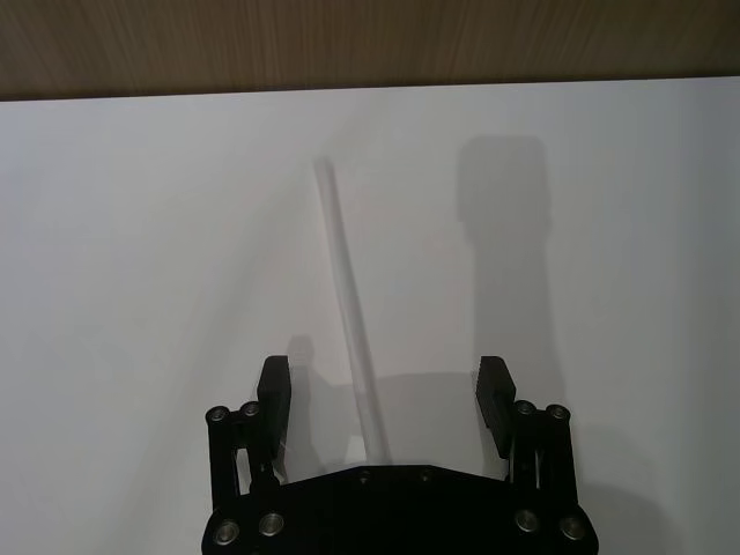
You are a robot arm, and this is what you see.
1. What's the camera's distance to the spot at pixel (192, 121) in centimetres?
26.0 centimeters
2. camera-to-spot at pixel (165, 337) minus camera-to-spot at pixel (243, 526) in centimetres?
8.0 centimeters
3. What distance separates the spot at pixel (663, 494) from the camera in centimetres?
16.2 centimeters
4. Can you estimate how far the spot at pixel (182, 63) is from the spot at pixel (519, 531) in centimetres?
29.5 centimeters
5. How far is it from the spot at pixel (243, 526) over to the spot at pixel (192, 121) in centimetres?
22.6 centimeters
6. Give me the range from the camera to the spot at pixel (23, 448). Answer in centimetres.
16.8 centimeters
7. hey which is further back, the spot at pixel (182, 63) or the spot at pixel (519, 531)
the spot at pixel (182, 63)
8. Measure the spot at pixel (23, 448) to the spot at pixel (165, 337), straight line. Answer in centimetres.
6.3 centimeters
